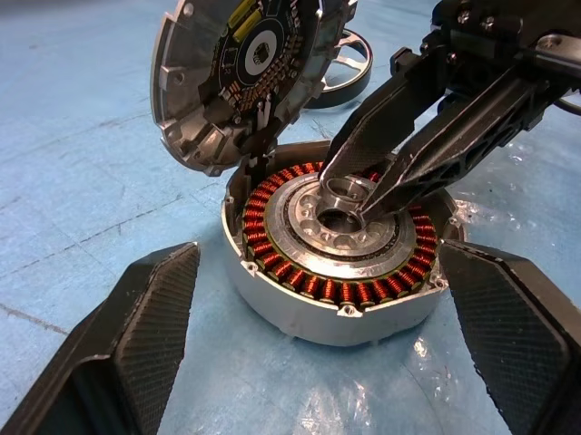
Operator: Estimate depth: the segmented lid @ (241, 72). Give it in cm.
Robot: 11.3 cm, roughly.
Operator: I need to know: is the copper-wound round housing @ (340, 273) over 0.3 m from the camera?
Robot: No
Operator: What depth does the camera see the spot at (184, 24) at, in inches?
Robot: Close to 3.2 in.
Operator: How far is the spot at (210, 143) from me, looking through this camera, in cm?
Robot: Around 11.8 cm.
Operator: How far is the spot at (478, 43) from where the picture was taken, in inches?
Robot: Estimated at 5.0 in.
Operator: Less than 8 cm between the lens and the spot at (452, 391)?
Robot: No
